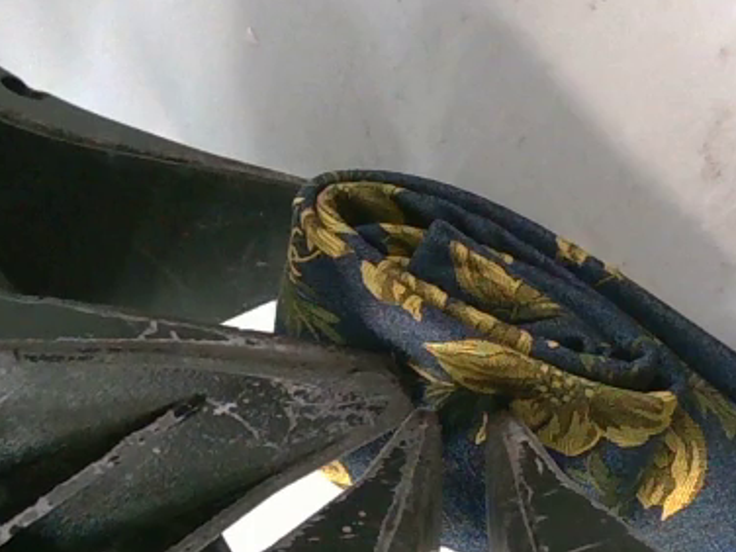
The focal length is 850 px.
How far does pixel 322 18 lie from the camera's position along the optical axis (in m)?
0.20

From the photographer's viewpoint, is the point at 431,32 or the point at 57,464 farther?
the point at 431,32

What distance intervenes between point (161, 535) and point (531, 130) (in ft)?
0.33

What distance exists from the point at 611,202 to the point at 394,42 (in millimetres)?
62

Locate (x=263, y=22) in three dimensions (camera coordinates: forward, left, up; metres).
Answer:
(0.215, 0.025, 0.062)

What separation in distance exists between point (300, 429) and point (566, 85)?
81mm

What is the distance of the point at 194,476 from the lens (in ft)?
0.47

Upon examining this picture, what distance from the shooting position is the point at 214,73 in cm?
23.2

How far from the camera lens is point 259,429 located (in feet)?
0.46

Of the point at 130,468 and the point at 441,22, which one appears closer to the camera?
the point at 130,468

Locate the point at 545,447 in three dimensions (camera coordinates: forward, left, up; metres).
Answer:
(0.118, -0.026, -0.025)

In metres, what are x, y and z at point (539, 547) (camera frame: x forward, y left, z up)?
(0.085, -0.018, -0.028)

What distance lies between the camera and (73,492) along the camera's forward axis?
136 mm

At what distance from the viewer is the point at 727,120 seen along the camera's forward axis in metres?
0.14

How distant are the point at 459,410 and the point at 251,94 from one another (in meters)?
0.12

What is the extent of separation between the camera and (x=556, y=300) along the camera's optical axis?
0.15 m

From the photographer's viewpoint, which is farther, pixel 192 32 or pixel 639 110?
pixel 192 32

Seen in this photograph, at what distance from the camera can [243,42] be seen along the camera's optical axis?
22.1 cm

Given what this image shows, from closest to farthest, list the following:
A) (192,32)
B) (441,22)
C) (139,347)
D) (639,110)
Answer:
1. (139,347)
2. (639,110)
3. (441,22)
4. (192,32)

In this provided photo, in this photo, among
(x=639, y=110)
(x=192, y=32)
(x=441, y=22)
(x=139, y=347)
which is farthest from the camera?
(x=192, y=32)

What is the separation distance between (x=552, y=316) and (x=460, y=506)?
0.04 metres

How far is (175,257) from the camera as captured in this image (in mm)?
192

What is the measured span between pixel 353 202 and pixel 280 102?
68 mm
